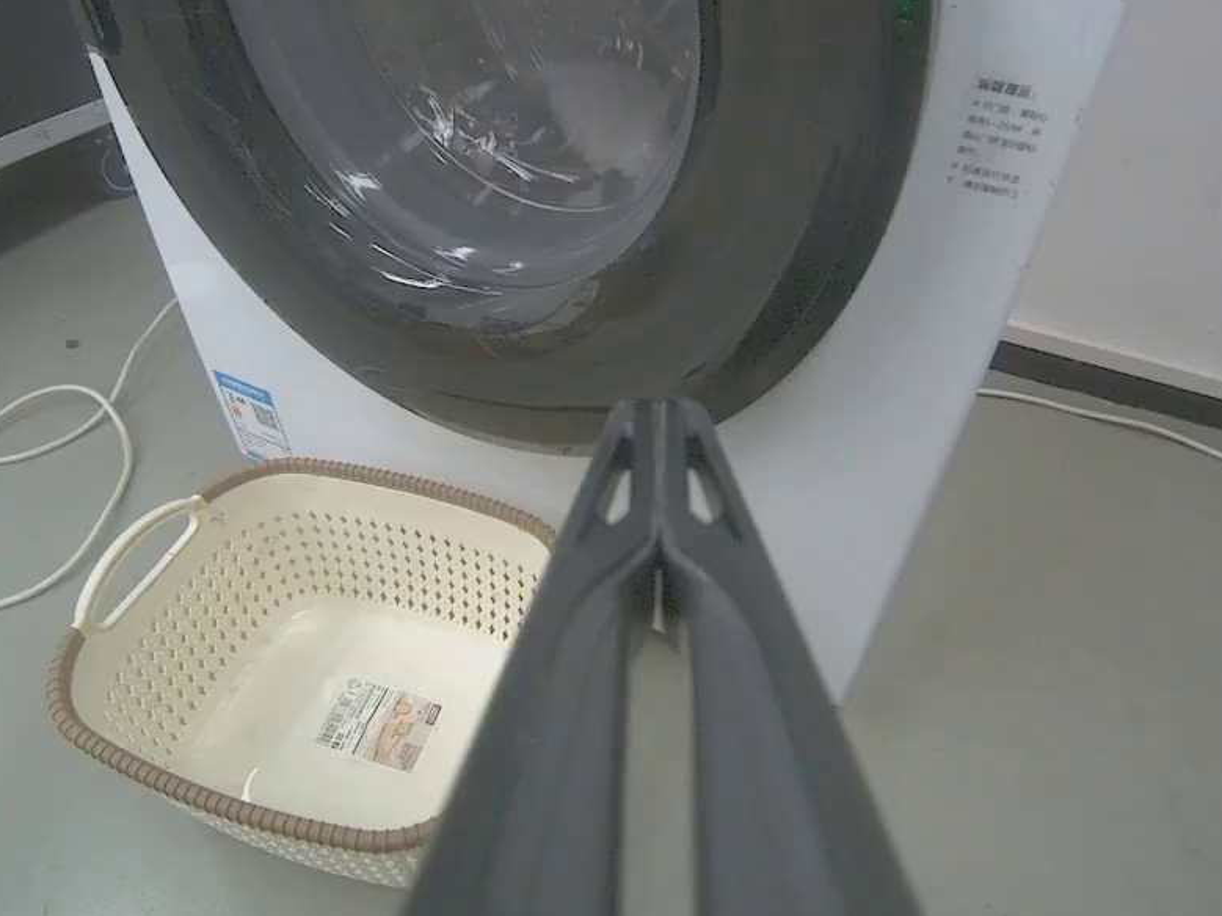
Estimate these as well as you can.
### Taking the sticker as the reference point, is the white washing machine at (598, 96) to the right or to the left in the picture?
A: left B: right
B

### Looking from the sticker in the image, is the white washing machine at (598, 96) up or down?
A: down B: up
B

